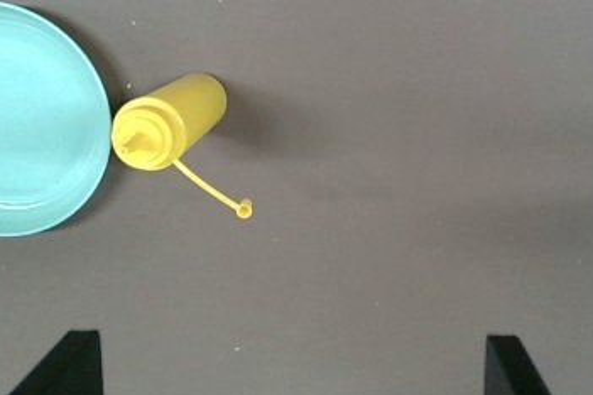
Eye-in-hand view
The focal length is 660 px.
the yellow squeeze bottle offset from fingertips (metres; use signs: + is left and up and forward): (0.101, 0.021, 0.244)
